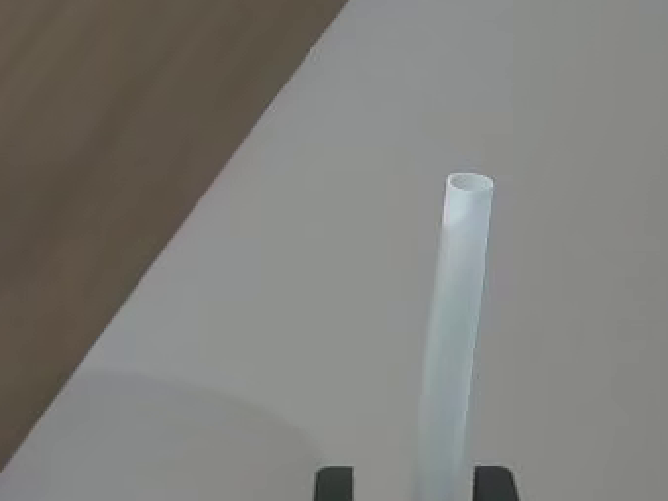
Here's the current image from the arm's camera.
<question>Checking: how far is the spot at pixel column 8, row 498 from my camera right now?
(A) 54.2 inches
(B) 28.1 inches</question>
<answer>B</answer>
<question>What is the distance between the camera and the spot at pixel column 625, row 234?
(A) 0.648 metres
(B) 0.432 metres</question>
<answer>A</answer>
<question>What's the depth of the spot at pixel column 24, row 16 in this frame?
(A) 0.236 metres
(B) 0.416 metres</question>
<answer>B</answer>
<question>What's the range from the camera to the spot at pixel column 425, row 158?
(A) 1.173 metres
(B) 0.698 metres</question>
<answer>B</answer>
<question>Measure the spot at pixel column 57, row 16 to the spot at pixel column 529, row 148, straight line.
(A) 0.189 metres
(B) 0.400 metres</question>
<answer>B</answer>
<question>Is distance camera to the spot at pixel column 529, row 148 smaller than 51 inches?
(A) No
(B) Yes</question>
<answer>B</answer>
